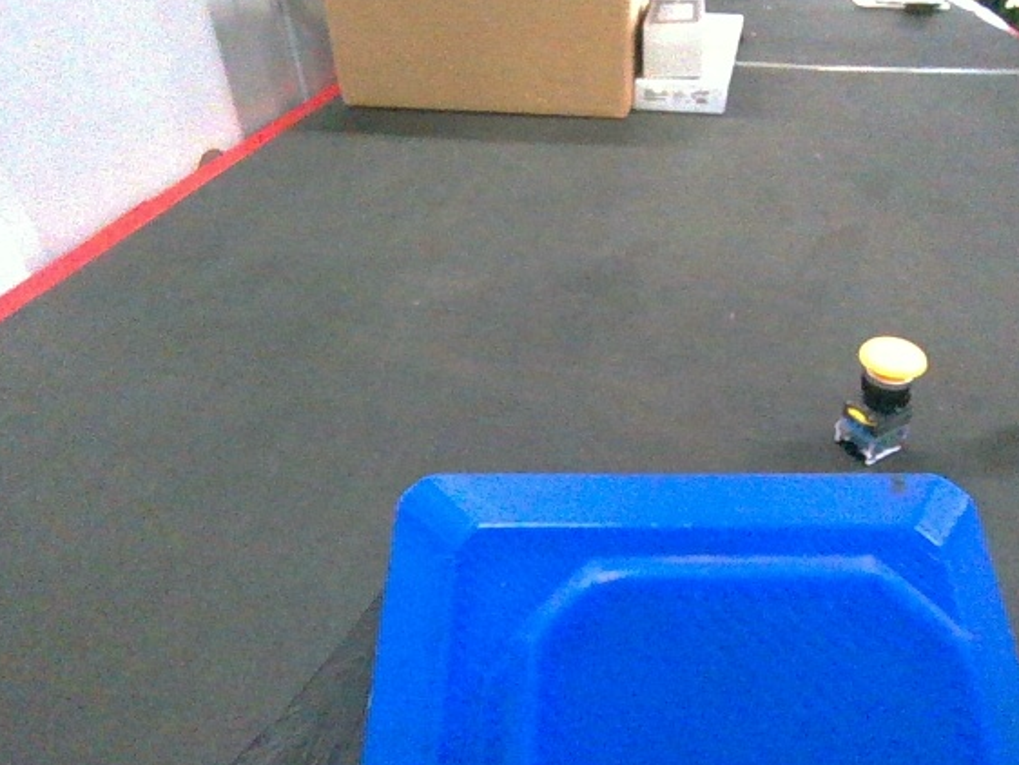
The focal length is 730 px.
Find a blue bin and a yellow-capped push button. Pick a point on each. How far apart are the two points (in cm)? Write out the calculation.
Blue bin: at (602, 633), depth ~ 6.1 cm
Yellow-capped push button: at (892, 361), depth ~ 44.0 cm
Gap in the image plane ~ 18.9 cm
Depth gap = 44.0 - 6.1 = 37.9 cm
Straight-line distance = sqrt(gap in the image plane**2 + depth gap**2) = sqrt(18.9**2 + 37.9**2) = 42.4 cm
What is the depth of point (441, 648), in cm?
6.6
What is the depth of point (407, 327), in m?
0.634
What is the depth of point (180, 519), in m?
0.456
